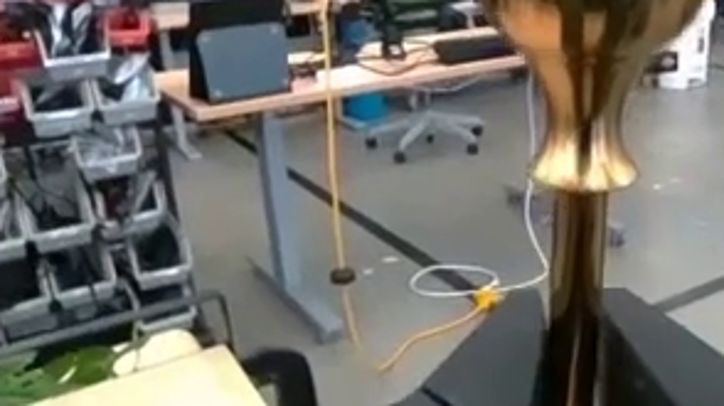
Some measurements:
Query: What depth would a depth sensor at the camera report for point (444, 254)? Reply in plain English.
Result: The depth of point (444, 254) is 3.01 m.
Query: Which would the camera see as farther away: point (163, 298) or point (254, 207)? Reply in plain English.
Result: Measured from the camera, the farther of point (163, 298) and point (254, 207) is point (254, 207).
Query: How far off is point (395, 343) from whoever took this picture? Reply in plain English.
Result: The range from the camera to point (395, 343) is 2.46 m.
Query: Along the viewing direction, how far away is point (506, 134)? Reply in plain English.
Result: The camera's distance to point (506, 134) comes out to 4.41 m.
